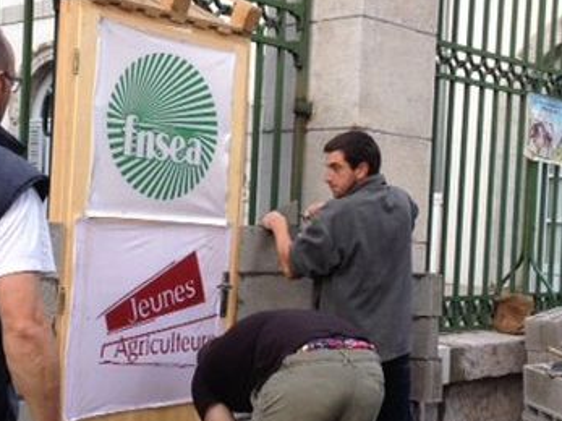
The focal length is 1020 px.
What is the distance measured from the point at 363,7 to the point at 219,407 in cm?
229

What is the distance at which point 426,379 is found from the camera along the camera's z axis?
561 centimetres

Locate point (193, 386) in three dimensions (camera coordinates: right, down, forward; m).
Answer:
(-0.35, 0.70, 4.07)

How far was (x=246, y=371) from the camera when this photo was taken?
12.9 feet

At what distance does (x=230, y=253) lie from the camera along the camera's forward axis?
4.72 meters

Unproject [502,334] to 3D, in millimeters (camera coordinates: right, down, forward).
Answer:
(1425, 795, 6618)

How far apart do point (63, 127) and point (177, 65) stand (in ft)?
2.08

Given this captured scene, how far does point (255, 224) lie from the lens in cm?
512

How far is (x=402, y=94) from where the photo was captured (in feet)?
18.1

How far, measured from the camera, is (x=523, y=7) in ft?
24.3

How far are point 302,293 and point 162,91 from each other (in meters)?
1.34

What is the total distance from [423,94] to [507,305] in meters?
1.70

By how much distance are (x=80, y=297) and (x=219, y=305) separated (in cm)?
84

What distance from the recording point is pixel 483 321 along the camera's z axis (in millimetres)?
6626

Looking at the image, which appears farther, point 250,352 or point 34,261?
point 250,352

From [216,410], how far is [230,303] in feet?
2.67

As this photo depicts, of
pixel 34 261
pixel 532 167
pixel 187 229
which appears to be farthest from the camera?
pixel 532 167

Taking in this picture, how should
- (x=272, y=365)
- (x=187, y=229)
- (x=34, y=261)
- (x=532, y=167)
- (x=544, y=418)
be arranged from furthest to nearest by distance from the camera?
(x=532, y=167) > (x=544, y=418) > (x=187, y=229) > (x=272, y=365) > (x=34, y=261)

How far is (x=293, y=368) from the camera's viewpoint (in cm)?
370

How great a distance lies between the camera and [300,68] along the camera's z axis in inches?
212

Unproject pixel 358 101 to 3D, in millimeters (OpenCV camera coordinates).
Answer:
(398, -559, 5235)

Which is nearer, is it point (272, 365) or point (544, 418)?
point (272, 365)

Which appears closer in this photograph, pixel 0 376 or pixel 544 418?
pixel 0 376
